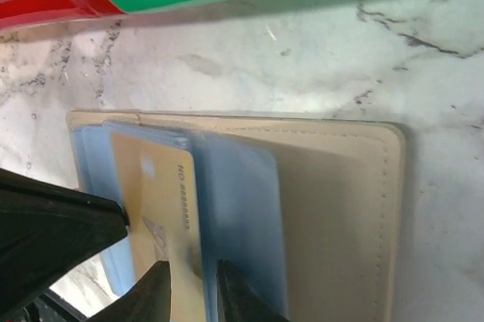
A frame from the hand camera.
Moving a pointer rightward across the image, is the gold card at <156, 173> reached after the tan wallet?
no
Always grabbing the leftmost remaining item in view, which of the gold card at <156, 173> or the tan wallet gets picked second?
the tan wallet
